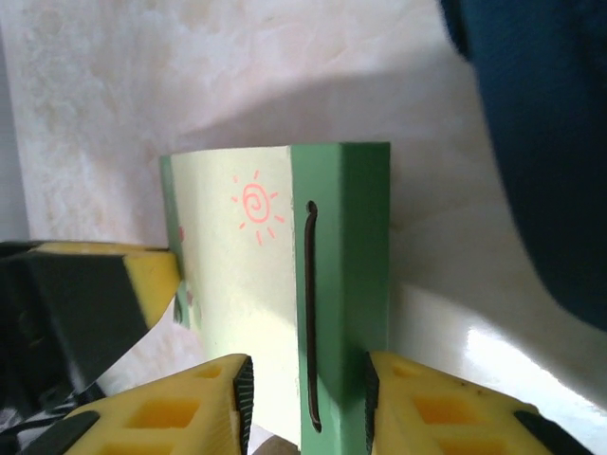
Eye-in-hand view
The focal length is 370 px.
The camera's distance to the notebook at <341, 246> comes out to 86 millimetres.
The Euclidean distance from the spot at pixel <402, 26> to the notebook at <341, 246> measures 67 millimetres.
Between the spot at pixel <85, 46> and the spot at pixel <505, 301>, the distance is 307 millimetres.
The spot at pixel <268, 288> has a depth from the camera of 116 millimetres.
Out of the spot at pixel <188, 351> and the spot at pixel <510, 211>, the one further from the camera is the spot at pixel <188, 351>.
The depth of the spot at pixel <412, 51> is 104 millimetres.
The estimated distance from the spot at pixel <510, 211> to the spot at pixel <268, 288> is 71 millimetres.
The straight-line distance between the spot at pixel <412, 51> and the spot at pixel <188, 351> is 207 millimetres.
